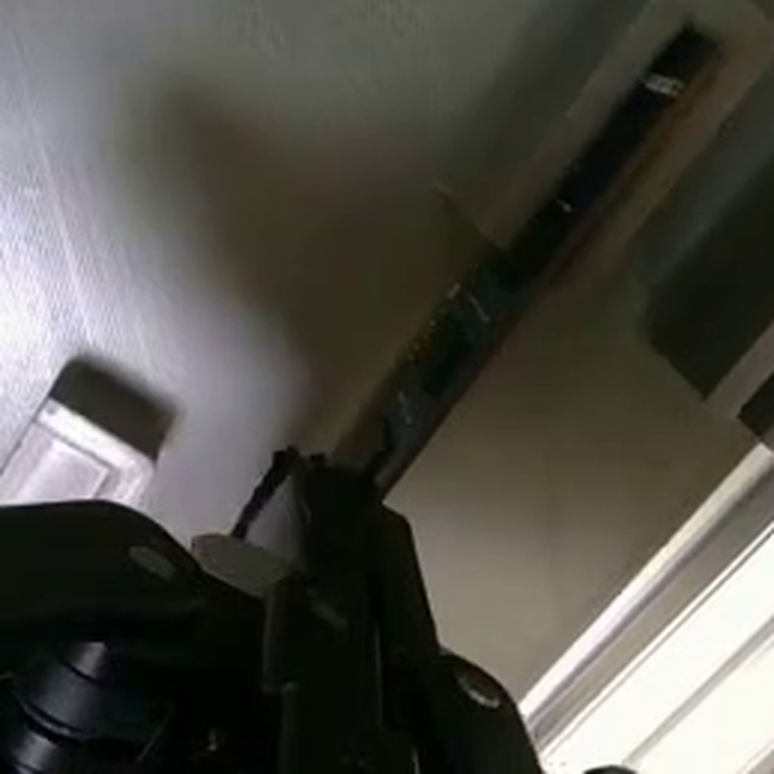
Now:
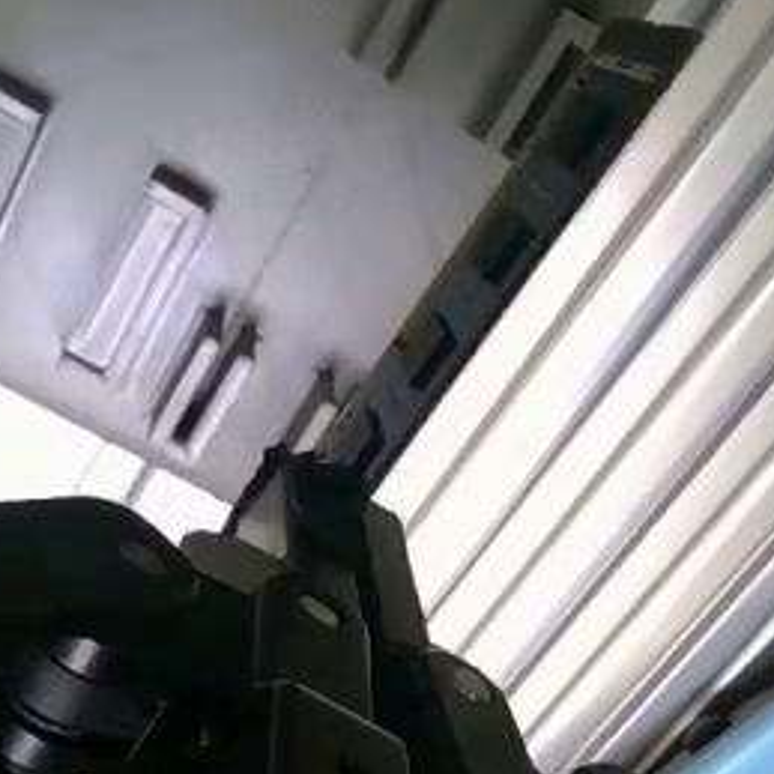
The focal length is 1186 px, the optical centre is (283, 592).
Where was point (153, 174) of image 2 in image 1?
[62, 378]
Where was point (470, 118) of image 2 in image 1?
[661, 325]
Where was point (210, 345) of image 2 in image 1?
hidden
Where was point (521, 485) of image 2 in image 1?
out of view
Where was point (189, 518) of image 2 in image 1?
out of view
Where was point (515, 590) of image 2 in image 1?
out of view
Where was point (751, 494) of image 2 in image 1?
out of view
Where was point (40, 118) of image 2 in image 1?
out of view
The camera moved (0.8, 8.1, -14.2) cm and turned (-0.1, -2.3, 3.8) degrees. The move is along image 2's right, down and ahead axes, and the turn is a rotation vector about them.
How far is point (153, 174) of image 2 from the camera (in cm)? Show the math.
Match in image 1: (62, 378)
Lens distortion: small
With the camera's turn undone = (62, 378) rotated by (0.1, 2.3, -3.8) degrees = (97, 391)
Disparity in y = 391 - 174 = 217 px
Pixels from centre = 391 - 592 = -201 px
Depth = (focal length * move down - pixels from centre * move ahead) / disparity = (1186 * 8.1 - (-201) * (-14.2)) / 217 = (9606.6 - 2854.2) / 217 = 6752.4 / 217 = 31.1 cm
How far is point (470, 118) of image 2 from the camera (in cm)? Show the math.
Match in image 1: (661, 325)
Lens distortion: small
With the camera's turn undone = (661, 325) rotated by (0.1, 2.3, -3.8) degrees = (695, 293)
Disparity in x = 695 - 470 = 225 px
Pixels from centre = 695 - 283 = 412 px
Depth = (focal length * move right - pixels from centre * move ahead) / disparity = (1186 * 0.8 - 412 * (-14.2)) / 225 = (948.8 - (-5850.4)) / 225 = 6799.2 / 225 = 30.2 cm
